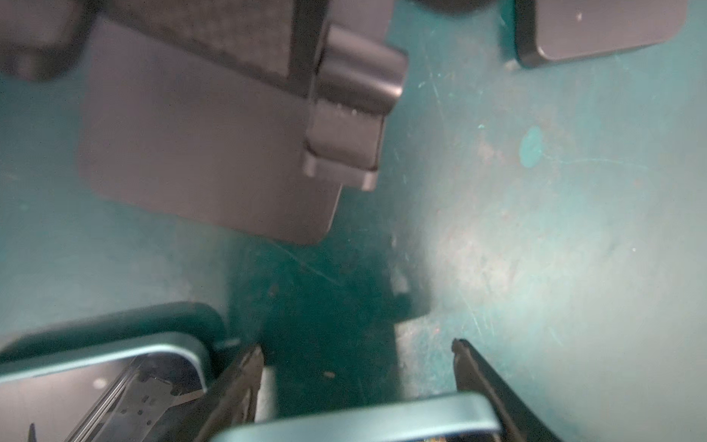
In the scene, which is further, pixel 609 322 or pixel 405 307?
pixel 609 322

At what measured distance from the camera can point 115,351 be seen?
0.081m

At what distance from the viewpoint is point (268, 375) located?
0.336ft

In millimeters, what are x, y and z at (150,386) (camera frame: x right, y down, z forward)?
(-69, 52, 87)

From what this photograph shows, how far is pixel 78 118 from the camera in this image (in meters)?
0.072

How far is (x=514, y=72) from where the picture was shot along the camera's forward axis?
98mm

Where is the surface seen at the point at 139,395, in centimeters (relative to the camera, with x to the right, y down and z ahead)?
(-7.2, 5.5, 8.7)

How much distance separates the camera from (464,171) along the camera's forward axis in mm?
102

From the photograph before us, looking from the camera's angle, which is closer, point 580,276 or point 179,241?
point 179,241

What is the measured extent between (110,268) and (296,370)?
0.241 ft

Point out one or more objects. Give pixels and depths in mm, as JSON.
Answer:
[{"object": "phone stand", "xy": [210, 145], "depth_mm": 75}]

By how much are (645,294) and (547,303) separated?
68 mm

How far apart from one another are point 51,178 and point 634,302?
259mm

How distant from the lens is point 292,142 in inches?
3.14

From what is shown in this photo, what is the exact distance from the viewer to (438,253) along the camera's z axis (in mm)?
108

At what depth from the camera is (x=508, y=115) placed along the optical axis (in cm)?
10.1

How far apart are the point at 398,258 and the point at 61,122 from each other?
114 mm

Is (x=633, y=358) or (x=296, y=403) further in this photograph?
(x=633, y=358)
